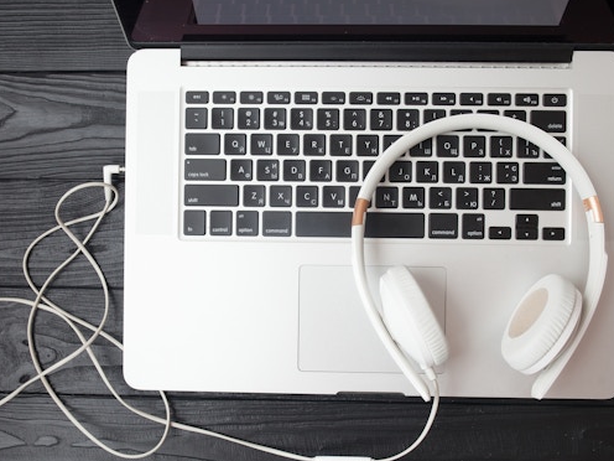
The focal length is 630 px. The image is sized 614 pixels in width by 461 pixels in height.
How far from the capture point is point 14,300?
0.62 m

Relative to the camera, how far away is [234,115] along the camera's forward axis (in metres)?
0.56

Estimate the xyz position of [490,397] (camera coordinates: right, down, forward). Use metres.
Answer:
(0.17, 0.15, 0.58)

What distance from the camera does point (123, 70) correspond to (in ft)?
2.05

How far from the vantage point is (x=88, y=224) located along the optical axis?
624 millimetres

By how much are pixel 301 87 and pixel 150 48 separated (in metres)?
0.14

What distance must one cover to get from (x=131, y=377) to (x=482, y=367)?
31 cm

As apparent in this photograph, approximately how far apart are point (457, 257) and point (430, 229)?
0.03 metres

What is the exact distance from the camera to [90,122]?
0.62 meters

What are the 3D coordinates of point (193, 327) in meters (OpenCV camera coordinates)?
(-0.10, 0.09, 0.56)

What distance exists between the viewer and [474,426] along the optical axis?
2.01ft

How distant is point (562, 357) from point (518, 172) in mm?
162

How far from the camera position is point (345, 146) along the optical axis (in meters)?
0.56

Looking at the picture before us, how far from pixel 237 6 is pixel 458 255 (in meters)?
0.29

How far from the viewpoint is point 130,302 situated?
1.85 ft

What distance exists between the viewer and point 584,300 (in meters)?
0.54

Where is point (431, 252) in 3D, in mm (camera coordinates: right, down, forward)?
(108, 19, 553)

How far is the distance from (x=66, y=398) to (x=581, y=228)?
511 millimetres
